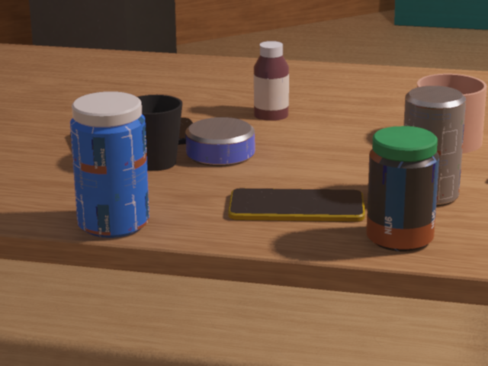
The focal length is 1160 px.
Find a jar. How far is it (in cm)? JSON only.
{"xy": [110, 164], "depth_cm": 118.4}
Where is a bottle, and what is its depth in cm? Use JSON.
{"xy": [271, 83], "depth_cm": 152.3}
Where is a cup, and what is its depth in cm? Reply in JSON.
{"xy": [161, 130], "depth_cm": 136.2}
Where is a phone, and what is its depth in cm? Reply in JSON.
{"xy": [296, 205], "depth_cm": 127.6}
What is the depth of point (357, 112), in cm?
157.1
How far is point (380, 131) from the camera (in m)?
1.184
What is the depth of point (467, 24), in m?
4.281
